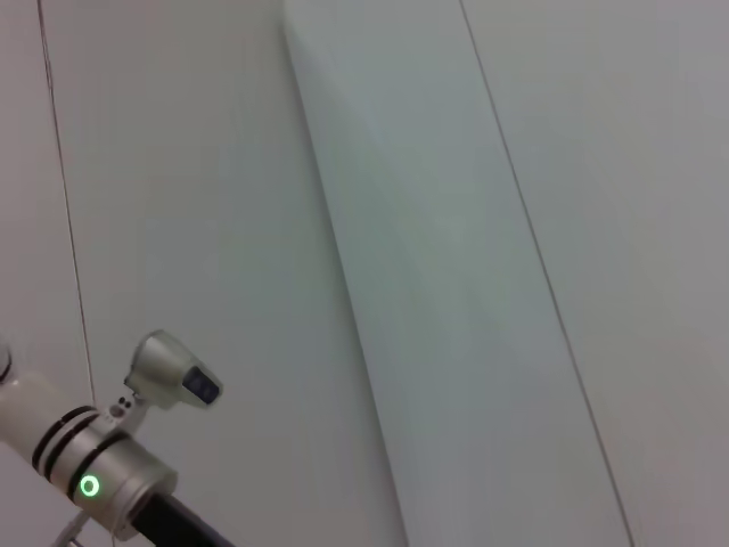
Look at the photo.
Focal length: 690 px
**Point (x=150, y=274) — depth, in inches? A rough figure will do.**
35 in.

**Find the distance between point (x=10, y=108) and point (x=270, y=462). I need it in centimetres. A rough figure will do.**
56 cm.

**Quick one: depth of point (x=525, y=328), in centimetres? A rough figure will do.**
69 cm.

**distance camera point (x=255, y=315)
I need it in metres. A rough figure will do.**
0.92 m.

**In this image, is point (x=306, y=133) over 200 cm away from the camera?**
No.

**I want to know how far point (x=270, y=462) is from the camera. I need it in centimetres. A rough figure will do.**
89 cm.

